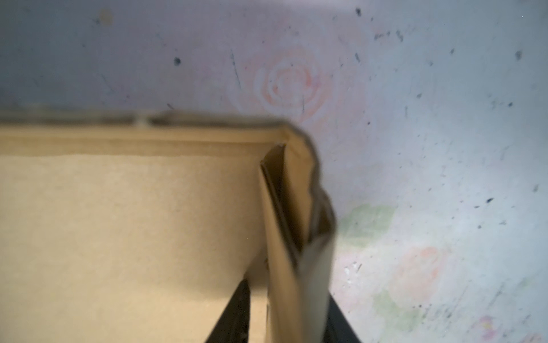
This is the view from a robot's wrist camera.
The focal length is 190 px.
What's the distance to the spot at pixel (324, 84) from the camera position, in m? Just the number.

0.106

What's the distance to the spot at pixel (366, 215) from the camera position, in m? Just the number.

0.126

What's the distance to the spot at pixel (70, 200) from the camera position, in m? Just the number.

0.087

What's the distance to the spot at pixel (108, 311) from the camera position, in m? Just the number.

0.103

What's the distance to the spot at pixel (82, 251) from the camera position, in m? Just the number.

0.091

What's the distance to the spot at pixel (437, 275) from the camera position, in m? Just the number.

0.145

